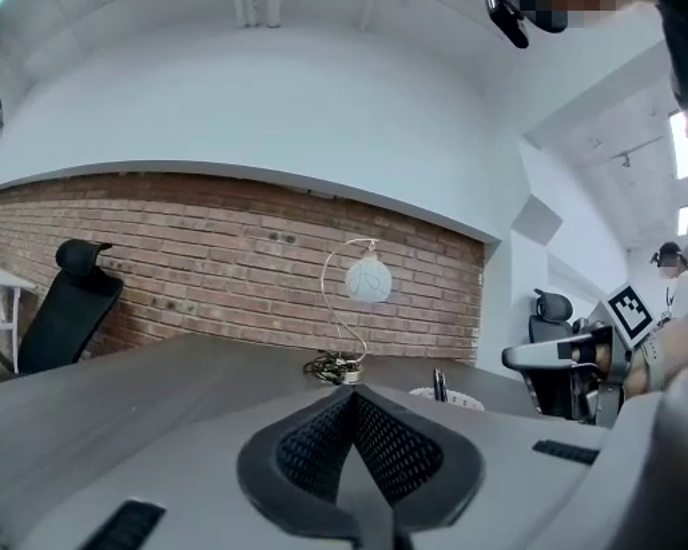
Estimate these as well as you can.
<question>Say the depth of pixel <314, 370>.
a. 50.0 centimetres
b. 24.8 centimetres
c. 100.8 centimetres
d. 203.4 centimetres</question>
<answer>a</answer>
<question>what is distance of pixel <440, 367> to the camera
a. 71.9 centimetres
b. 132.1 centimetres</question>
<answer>a</answer>
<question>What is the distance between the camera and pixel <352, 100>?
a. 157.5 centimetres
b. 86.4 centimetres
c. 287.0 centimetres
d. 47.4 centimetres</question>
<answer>b</answer>
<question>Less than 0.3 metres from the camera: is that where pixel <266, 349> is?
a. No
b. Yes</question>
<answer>a</answer>
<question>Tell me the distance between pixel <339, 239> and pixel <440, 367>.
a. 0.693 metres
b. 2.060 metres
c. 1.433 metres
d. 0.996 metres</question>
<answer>a</answer>
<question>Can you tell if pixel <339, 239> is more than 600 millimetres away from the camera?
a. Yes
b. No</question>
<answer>a</answer>
